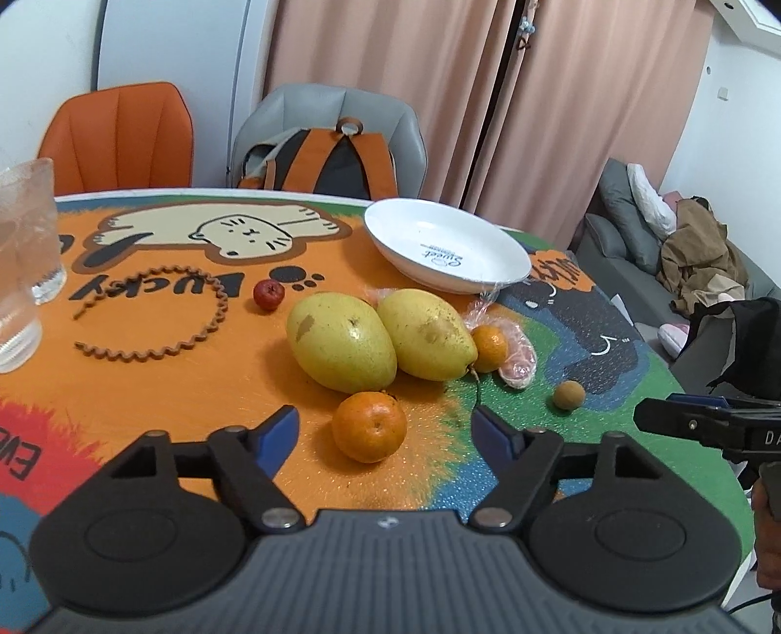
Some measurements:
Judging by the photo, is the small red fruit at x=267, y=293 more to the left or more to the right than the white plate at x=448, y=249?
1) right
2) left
2) left

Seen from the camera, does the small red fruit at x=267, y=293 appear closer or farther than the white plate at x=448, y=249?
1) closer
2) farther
1) closer

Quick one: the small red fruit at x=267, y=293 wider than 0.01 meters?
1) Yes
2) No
1) Yes

